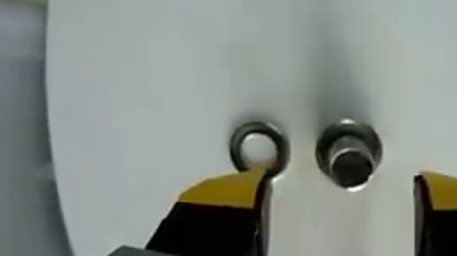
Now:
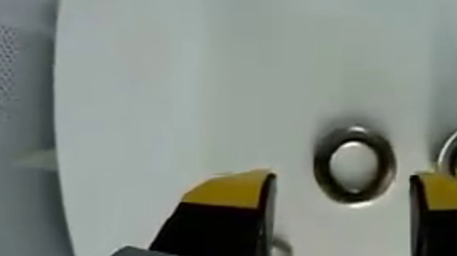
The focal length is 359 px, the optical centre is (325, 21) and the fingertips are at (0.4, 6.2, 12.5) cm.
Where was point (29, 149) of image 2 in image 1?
[28, 161]
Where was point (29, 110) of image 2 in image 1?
[27, 125]
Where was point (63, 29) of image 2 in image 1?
[51, 56]
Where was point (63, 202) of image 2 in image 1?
[60, 207]
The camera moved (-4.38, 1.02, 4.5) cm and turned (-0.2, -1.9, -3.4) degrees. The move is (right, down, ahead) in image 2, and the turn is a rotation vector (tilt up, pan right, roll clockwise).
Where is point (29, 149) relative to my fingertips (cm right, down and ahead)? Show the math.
Same point in image 1: (28, 161)
Lens distortion: too large to triangulate
Depth ≈ 15.6 cm
Right of the camera ≈ -18.6 cm
Down from the camera ≈ 8.0 cm
Offset = (right, down, depth) - fingertips = (-18.6, 8.0, 15.6) - (0.4, 6.2, 12.5) = (-19.0, 1.8, 3.1) cm
Between the fingers? no
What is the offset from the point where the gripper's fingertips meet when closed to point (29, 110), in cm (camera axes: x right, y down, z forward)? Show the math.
Same point in image 1: (27, 125)
Lens distortion: too large to triangulate
Depth ≈ 16.3 cm
Right of the camera ≈ -18.7 cm
Down from the camera ≈ 5.6 cm
Offset = (right, down, depth) - fingertips = (-18.7, 5.6, 16.3) - (0.4, 6.2, 12.5) = (-19.1, -0.6, 3.8) cm
Between the fingers? no
